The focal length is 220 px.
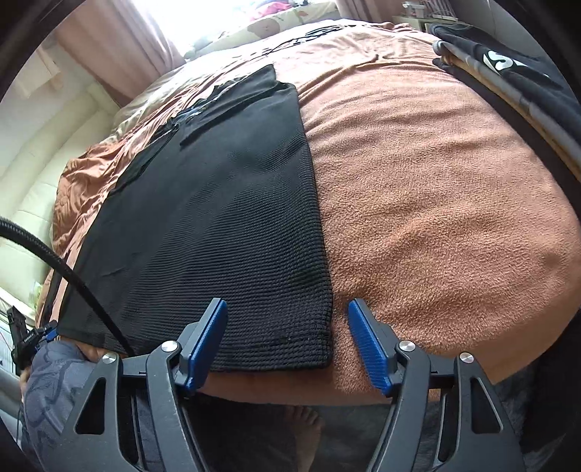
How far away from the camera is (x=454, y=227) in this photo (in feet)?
0.38

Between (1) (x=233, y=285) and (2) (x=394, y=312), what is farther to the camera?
(1) (x=233, y=285)

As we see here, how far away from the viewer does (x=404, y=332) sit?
106 mm

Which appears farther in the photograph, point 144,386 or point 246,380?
point 246,380

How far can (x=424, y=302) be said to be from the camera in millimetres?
106

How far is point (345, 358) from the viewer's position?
0.11m

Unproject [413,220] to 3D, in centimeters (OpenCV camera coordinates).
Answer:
(7.9, -1.4, 12.9)

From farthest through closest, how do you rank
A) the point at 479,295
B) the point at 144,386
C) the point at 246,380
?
1. the point at 246,380
2. the point at 479,295
3. the point at 144,386

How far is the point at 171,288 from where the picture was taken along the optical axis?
18.3cm

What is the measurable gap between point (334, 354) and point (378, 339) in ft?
0.14

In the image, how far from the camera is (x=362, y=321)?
0.10m

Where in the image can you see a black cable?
(72, 276)

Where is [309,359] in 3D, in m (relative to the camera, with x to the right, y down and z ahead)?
(0.012, 0.064, 0.112)

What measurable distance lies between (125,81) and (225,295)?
6.280 ft

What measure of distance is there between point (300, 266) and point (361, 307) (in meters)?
0.05

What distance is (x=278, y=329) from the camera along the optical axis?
12.9cm

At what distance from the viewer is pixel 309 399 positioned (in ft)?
0.39

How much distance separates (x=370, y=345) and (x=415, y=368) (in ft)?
0.09
